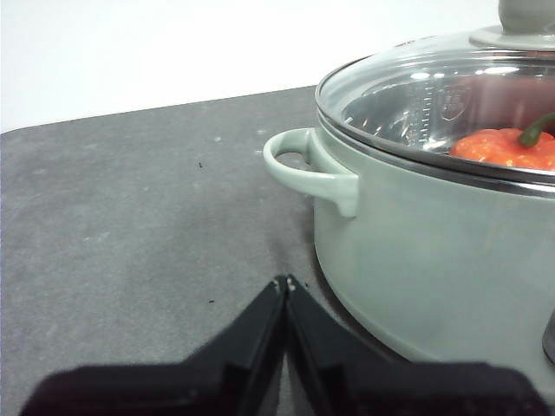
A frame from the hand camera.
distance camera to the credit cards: not in frame
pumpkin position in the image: (507, 147)
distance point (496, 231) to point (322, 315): 0.09 metres
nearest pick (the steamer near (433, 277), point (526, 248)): point (526, 248)
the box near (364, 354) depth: box not found
